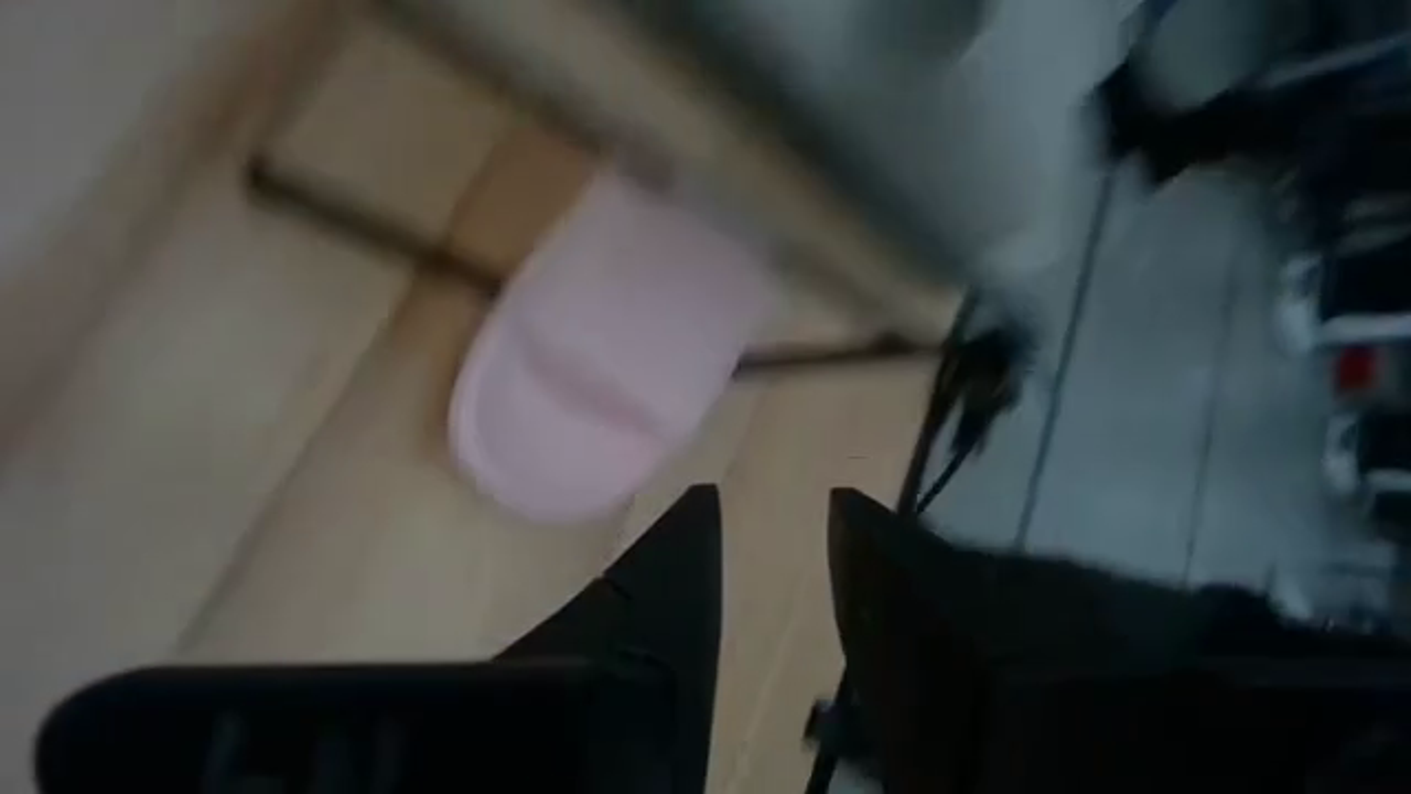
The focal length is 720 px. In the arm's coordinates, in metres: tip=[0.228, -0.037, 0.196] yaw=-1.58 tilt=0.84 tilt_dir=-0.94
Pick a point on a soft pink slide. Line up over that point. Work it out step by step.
Soft pink slide: pixel (633, 307)
Going straight down, the gripper lands at: (364, 503)
Offset right in the image ≈ 0.085 m
Offset up in the image ≈ 0.079 m
Image right, in the arm's axes = (cos(yaw), sin(yaw)) = (cos(-1.58), sin(-1.58)) = (-0.009, -1.000)
Image up, in the arm's axes = (-sin(yaw), cos(yaw)) = (1.000, -0.009)
Move = offset right · image right + offset up · image up = 0.085 · (-0.009, -1.000) + 0.079 · (1.000, -0.009) = (0.078, -0.086) m
New position = tip + move = (0.228, -0.037) + (0.078, -0.086) = (0.306, -0.123) m
Length of the move = √(0.078² + (-0.086)²) = 0.116 m
Already lined up (within 0.02 m)? 0.116 ≥ 0.02, so no
